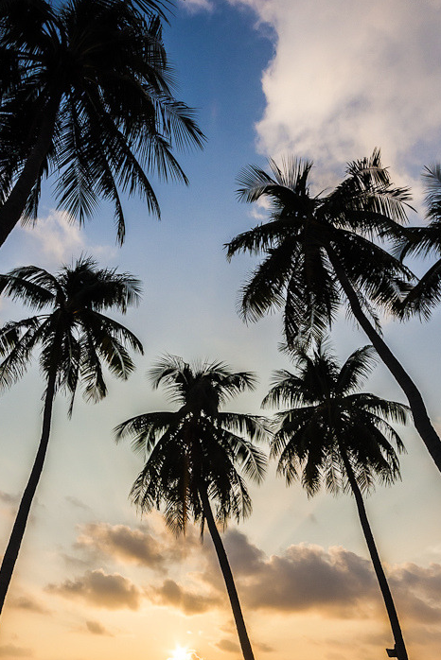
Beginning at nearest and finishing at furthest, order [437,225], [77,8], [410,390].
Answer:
[77,8] → [410,390] → [437,225]

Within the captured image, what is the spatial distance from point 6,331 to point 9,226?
11062 millimetres

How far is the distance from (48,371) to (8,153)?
26.1ft

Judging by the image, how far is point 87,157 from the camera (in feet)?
41.5

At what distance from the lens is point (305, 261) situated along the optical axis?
56.4 ft

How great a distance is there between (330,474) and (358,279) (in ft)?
27.9

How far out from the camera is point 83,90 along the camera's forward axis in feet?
38.3

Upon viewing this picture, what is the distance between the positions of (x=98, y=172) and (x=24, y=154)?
1.77 m

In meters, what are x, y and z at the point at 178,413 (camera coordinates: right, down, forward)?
(-1.75, 3.50, 20.75)

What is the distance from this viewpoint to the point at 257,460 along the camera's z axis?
819 inches

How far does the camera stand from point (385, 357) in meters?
14.9

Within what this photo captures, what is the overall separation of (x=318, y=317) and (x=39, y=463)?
423 inches

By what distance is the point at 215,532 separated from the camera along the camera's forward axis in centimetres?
1894

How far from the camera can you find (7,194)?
12647 mm

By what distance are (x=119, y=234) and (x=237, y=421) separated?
1094 centimetres

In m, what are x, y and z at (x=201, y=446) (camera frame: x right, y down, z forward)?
(-0.80, 4.84, 20.54)

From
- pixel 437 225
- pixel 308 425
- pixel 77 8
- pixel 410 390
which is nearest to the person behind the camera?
pixel 77 8

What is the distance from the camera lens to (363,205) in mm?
18112

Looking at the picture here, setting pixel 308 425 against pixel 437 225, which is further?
pixel 308 425

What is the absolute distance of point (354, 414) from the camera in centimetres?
2059

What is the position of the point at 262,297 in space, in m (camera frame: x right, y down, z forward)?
(1.39, -1.03, 17.45)

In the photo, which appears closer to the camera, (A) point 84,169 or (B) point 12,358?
(A) point 84,169

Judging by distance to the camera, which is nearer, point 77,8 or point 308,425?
point 77,8
